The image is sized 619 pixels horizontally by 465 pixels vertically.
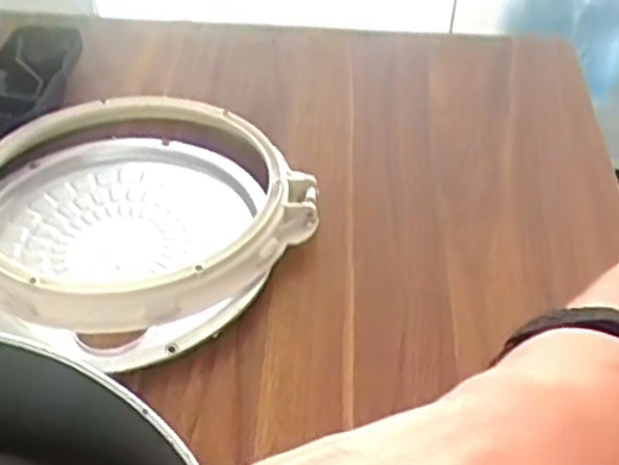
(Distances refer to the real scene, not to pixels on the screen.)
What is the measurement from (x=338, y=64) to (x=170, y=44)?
0.137 meters

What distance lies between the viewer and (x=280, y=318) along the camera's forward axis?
1.505 feet

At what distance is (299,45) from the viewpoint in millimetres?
693

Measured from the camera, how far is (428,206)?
534 millimetres

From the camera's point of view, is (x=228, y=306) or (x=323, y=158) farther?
(x=323, y=158)

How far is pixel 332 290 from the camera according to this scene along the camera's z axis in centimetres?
47.8

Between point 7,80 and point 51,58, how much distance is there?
0.036m

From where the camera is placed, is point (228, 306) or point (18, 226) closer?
point (228, 306)

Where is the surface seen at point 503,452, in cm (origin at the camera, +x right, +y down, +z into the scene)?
(4.0, 4.6, 16.7)

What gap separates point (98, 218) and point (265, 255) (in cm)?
12.2

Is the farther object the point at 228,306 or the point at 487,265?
the point at 487,265

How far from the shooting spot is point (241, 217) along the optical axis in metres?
0.516

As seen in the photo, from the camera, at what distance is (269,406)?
41.5 centimetres

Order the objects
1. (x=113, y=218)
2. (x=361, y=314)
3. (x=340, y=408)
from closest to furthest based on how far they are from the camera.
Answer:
(x=340, y=408)
(x=361, y=314)
(x=113, y=218)

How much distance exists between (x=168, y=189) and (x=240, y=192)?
48 millimetres

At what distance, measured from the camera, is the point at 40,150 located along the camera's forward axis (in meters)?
0.568

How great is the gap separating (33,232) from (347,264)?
0.638ft

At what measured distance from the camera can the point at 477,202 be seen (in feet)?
1.833

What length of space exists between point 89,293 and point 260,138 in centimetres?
16.6

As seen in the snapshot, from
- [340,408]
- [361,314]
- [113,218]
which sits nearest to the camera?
[340,408]

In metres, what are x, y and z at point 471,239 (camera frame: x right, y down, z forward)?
(0.108, 0.005, 0.536)

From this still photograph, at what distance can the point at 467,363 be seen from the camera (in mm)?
447

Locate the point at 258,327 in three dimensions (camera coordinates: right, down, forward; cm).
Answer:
(-2.8, 5.3, 45.2)
